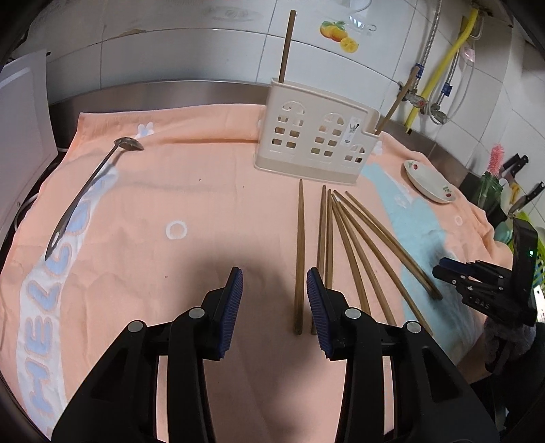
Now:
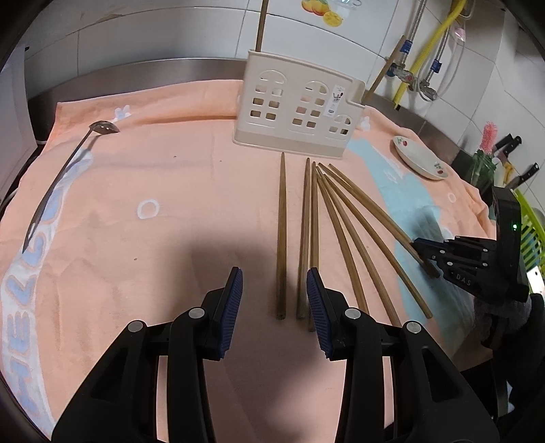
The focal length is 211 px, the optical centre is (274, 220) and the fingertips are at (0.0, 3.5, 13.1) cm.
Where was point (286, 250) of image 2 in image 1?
[304, 274]
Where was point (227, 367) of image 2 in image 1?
[247, 376]
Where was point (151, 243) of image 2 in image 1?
[180, 263]
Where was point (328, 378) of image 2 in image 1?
[331, 381]
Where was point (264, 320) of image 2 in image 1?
[283, 336]
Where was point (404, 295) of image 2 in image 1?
[407, 315]
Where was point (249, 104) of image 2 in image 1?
[271, 132]
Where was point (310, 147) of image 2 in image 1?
[326, 174]
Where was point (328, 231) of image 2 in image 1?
[341, 257]
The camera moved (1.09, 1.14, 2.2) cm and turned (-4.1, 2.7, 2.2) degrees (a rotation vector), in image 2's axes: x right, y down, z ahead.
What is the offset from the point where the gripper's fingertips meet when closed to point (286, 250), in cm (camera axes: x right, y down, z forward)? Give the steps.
Match in image 1: (304, 274)
Lens distortion: small
Corrected for the turn = (304, 274) rotated by (4.1, -2.7, -2.2) degrees = (295, 257)
Shift in x = 295 - 286 = 9 px, too small to triangulate
Estimated depth: about 19.4 cm
Right of the camera = (x - centre x) * depth / focal length = (286 - 274) * 19.4 / 211 = 1.1 cm
Down from the camera = (y - centre y) * depth / focal length = (250 - 220) * 19.4 / 211 = 2.8 cm
Offset = (right, down, depth) - fingertips = (1.1, 2.8, 19.4) - (0.0, 3.5, 13.1) = (1.1, -0.7, 6.3) cm
Between the fingers? no
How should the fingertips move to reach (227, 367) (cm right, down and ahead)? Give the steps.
Match in image 1: (247, 376)
Lens distortion: too large to triangulate
Estimated depth: about 11.6 cm
Right of the camera: about -3.3 cm
Down from the camera: about 10.1 cm
Offset = (right, down, depth) - fingertips = (-3.3, 10.1, 11.6) - (0.0, 3.5, 13.1) = (-3.3, 6.6, -1.5) cm
Between the fingers? no
